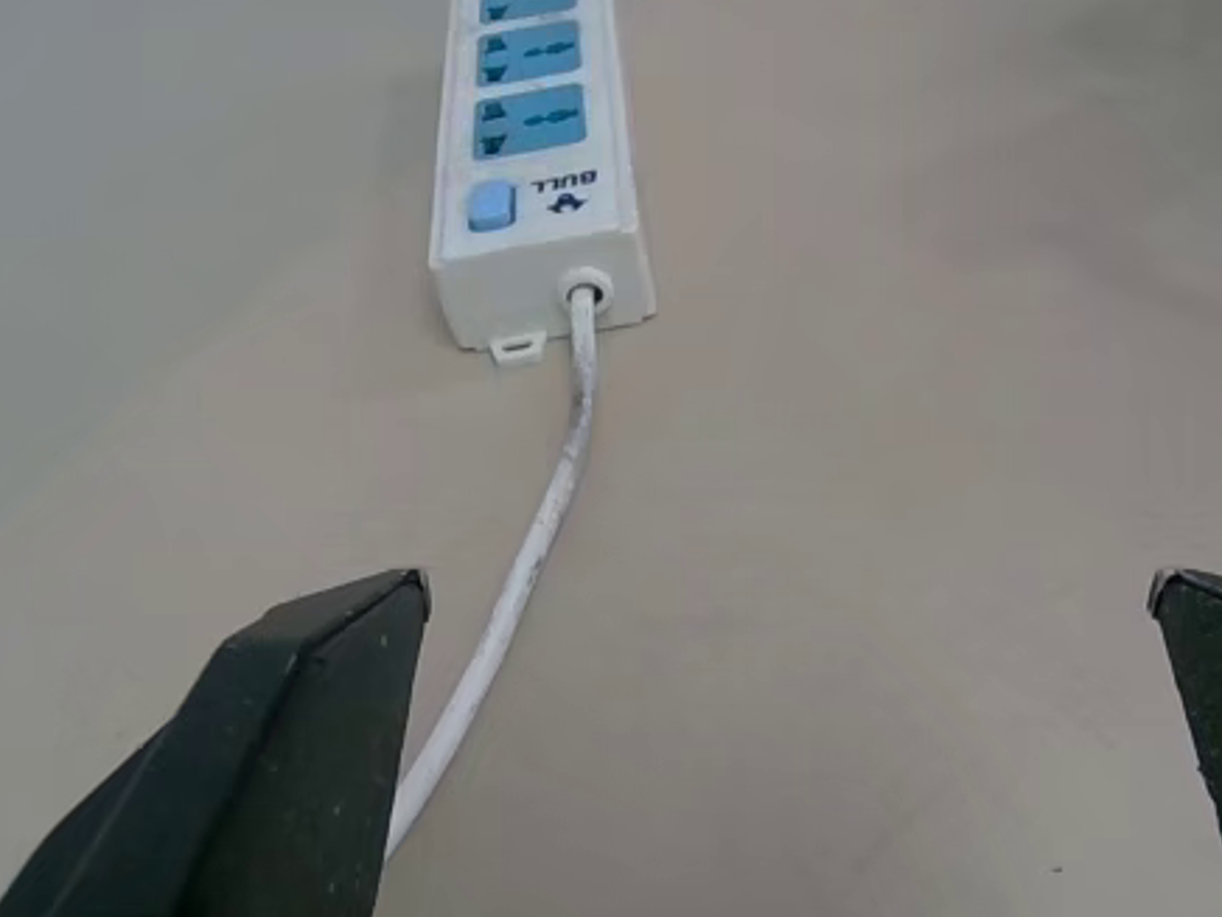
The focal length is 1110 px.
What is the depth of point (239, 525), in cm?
27.7
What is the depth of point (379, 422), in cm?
29.1
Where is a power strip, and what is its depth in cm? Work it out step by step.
Position in the image: (533, 200)
Endpoints: (437, 170), (629, 144)
Span in the image = √((629 − 437)² + (170 − 144)²) = 194 px
Physical span ≈ 5.3 cm
Depth = focal length × physical span ÷ span in the image = 1110 × 5.3 ÷ 194 = 30.3 cm
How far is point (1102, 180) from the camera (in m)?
0.303
